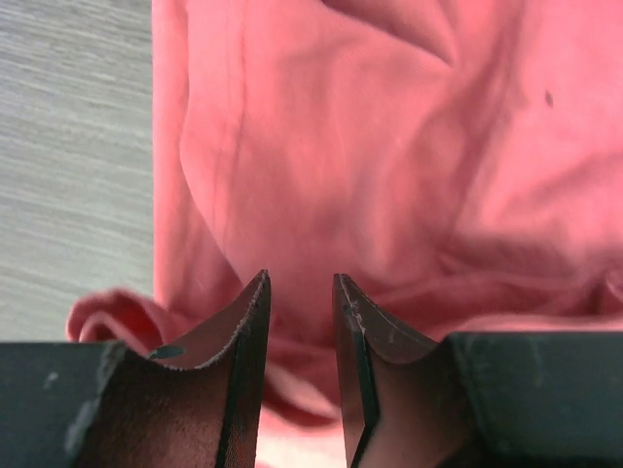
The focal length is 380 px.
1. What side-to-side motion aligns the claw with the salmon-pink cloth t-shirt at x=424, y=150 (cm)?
right: 5.0 cm
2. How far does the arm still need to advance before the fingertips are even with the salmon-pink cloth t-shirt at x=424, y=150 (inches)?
roughly 1.8 in
